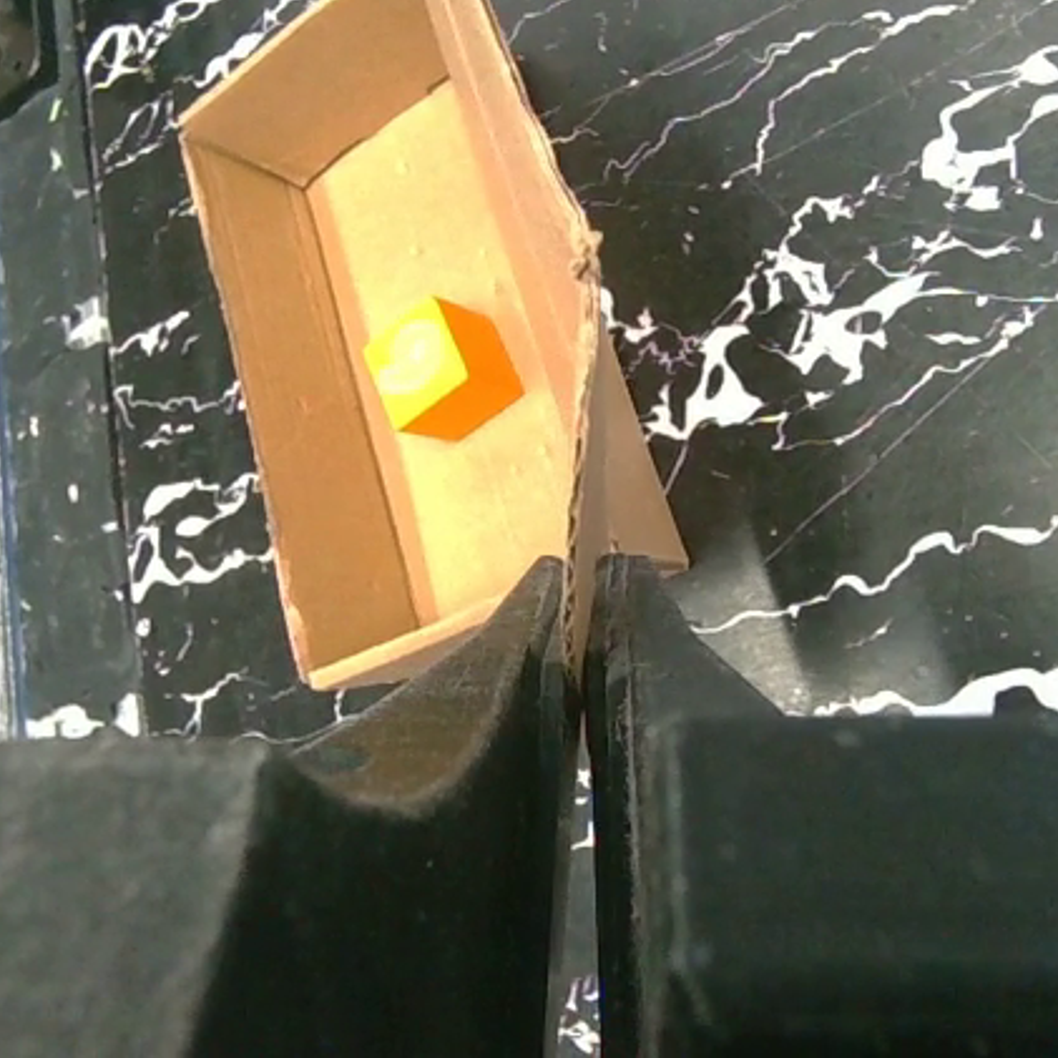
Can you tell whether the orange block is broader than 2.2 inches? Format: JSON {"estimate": false}
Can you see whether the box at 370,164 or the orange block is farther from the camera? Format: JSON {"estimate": "box"}
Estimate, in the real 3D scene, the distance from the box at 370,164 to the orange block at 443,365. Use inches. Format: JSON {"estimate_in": 3.8}
